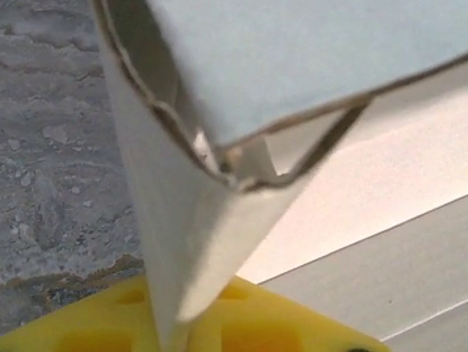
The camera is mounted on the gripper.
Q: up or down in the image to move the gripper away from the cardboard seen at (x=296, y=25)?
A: down
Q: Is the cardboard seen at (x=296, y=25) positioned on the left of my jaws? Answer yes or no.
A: no
